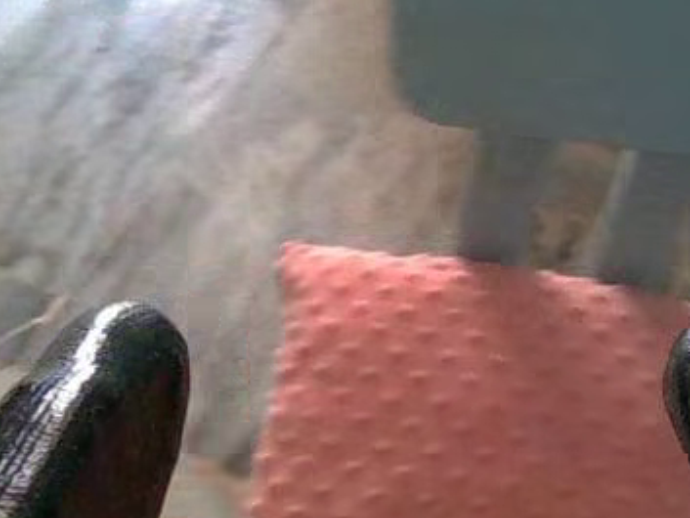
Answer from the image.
[request] Find the depth of the spot at (380, 180). (in cm)
[reply] 98.9 centimetres
[request] How much distance separates the camera from the spot at (157, 354), in cm?
[reply] 9.6 centimetres
[request] distance from the spot at (380, 180) to the spot at (126, 18), in cm?
[reply] 45.1 centimetres
[request] What's the z-distance of the spot at (542, 284) from the camera, in cm?
[reply] 47.3 centimetres
[request] Tell me how far into the scene the spot at (251, 184) sits, measured from the camera. (in cm)
[reply] 98.4 centimetres
[request] What's the as-the-crow-flies distance from the spot at (542, 284) to the spot at (251, 184), in cm?
[reply] 57.1 centimetres
[request] Kindly provide the distance between the spot at (18, 83) and the spot at (630, 253). (in cm)
[reply] 87.1 centimetres
